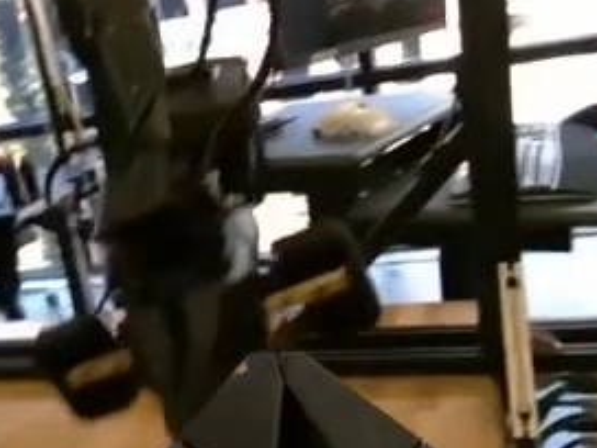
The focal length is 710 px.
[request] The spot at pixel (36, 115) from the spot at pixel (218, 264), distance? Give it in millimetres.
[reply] 3652mm
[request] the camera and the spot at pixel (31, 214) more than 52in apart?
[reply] yes
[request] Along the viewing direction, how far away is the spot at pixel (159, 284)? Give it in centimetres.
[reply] 36.0cm
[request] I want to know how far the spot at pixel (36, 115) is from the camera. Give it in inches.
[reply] 145.6in
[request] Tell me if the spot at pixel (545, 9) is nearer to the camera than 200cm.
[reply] no
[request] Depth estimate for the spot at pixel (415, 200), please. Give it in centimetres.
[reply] 67.5cm
